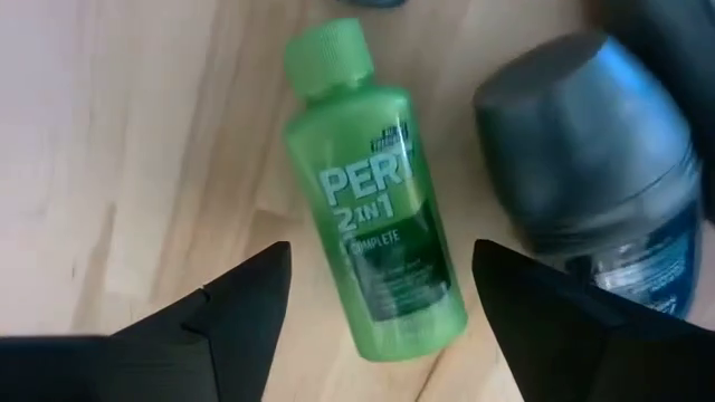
Operator: Distance from the grey oval bottle located at (587, 168) to the spot at pixel (558, 323)?
Robot: approx. 3.7 cm
Operator: Which is nearer to us in this shot, the grey oval bottle located at (587, 168) or the spot at pixel (73, 159)?
Robot: the grey oval bottle located at (587, 168)
Operator: Distance to the green bottle located at (374, 225) exceeds distance to the spot at pixel (584, 346) by how much?
Robot: approx. 2.8 cm
Operator: How far from the camera would you say the spot at pixel (399, 34) is?
Robot: approx. 10.6 cm
